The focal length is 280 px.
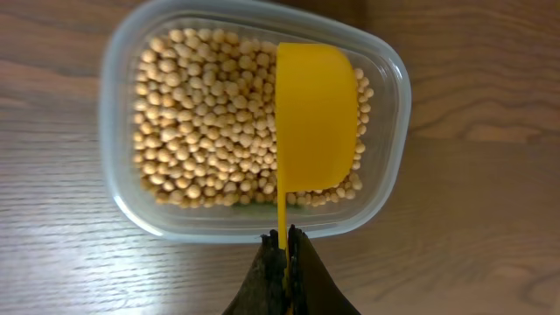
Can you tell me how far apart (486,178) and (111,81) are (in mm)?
370

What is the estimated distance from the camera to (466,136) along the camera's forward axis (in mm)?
292

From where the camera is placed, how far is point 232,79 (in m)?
0.15

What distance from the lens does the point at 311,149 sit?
0.10m

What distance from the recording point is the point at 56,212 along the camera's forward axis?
0.18 meters

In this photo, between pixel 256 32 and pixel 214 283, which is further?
pixel 214 283

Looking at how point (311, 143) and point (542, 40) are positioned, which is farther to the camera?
point (542, 40)

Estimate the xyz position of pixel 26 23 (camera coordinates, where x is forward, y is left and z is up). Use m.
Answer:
(0.158, 0.141, 0.075)

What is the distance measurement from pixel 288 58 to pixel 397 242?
0.26 m

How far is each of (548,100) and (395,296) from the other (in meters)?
0.28

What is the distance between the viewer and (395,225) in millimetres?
287

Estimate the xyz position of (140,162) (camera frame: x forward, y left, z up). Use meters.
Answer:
(0.138, 0.067, -0.003)

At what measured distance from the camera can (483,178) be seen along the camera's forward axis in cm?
31.7

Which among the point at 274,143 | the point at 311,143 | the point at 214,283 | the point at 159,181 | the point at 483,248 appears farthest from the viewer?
the point at 483,248

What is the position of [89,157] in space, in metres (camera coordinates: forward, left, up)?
(0.183, 0.122, -0.001)

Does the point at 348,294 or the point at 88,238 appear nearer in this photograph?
the point at 88,238

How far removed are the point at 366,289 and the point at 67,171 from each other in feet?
0.93

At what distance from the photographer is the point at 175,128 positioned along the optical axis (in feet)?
0.47

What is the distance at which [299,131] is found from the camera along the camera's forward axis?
9.8cm

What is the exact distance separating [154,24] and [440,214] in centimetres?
31.9

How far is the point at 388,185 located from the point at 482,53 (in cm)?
20.2

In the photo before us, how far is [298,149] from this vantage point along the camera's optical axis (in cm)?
9.8

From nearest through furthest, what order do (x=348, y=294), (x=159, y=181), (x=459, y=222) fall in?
(x=159, y=181) < (x=348, y=294) < (x=459, y=222)
